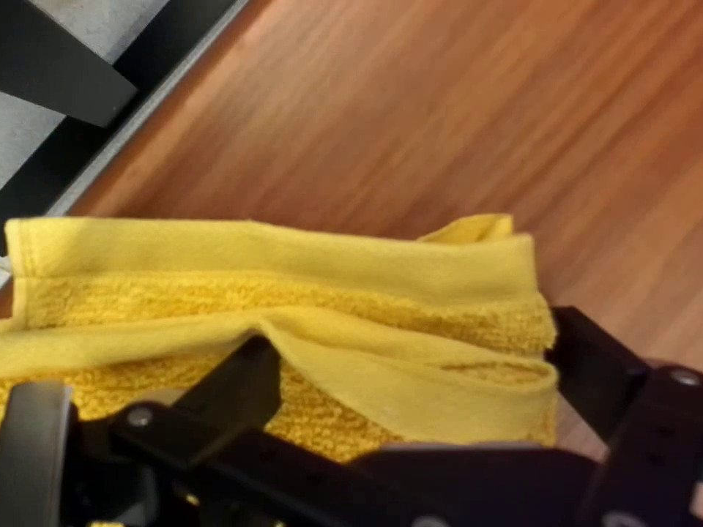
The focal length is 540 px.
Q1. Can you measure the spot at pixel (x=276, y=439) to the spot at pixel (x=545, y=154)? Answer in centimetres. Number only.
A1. 11.6

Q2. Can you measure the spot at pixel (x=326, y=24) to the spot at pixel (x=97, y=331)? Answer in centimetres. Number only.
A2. 10.3

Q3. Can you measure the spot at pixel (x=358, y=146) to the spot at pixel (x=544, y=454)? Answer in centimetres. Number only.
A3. 9.2

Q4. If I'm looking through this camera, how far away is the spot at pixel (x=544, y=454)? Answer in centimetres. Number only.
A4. 9.8

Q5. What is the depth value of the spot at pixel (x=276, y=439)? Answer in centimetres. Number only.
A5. 8.8

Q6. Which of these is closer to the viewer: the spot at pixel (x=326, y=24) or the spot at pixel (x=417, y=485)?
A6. spot at pixel (x=417, y=485)

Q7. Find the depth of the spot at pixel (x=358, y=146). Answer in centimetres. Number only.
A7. 15.3

